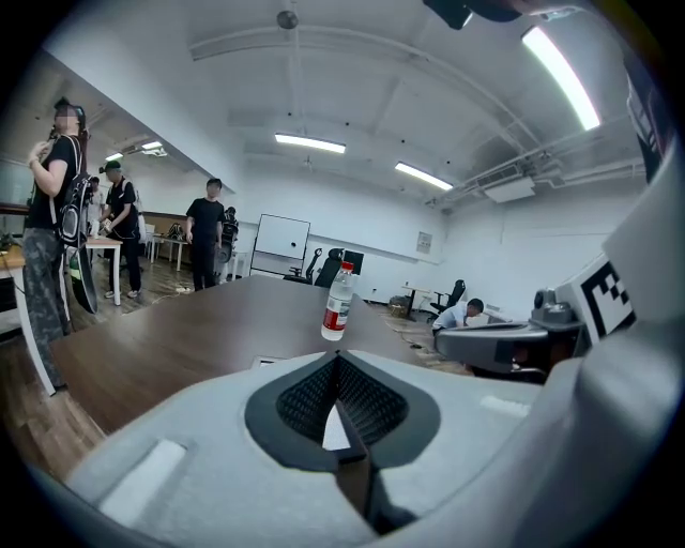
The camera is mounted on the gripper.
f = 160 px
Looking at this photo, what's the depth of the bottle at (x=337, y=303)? It's 0.44 meters away.
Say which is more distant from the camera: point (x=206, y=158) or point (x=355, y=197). Farther: point (x=355, y=197)
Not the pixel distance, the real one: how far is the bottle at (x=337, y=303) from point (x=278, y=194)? ~4.09 meters
